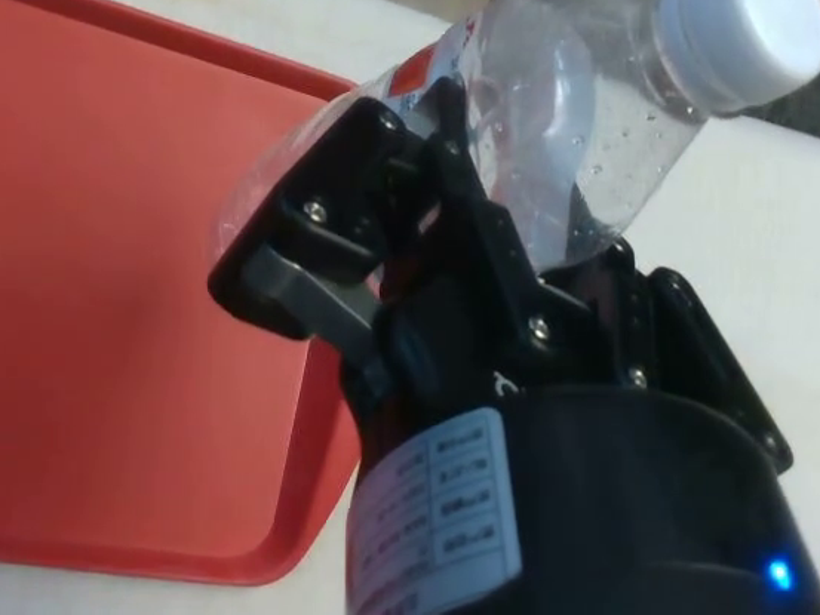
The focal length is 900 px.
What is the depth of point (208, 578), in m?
0.42
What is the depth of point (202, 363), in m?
0.45
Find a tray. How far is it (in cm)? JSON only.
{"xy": [95, 423], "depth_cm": 42.8}
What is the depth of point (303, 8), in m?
0.48
